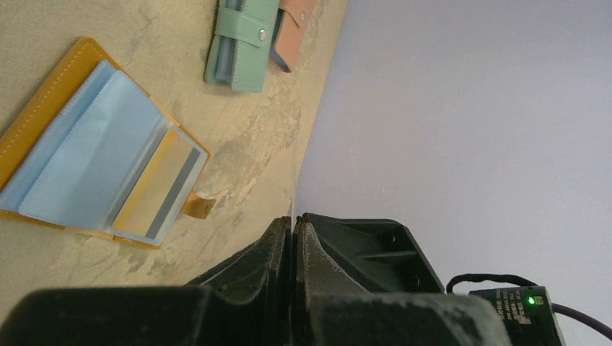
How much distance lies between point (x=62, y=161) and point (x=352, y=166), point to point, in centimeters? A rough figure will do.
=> 53 cm
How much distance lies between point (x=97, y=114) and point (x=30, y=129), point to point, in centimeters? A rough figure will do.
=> 3 cm
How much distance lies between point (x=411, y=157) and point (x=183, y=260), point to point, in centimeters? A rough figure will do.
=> 45 cm
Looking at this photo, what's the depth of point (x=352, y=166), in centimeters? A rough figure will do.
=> 65 cm
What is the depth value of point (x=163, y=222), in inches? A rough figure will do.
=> 11 in
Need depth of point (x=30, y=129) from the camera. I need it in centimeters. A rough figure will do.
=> 16 cm
